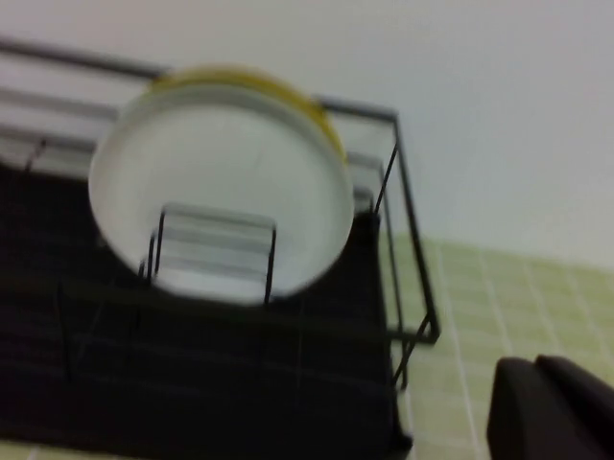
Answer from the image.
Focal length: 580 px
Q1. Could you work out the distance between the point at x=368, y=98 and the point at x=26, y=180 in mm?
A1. 305

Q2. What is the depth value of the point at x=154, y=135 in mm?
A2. 392

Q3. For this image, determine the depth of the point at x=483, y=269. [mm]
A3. 567

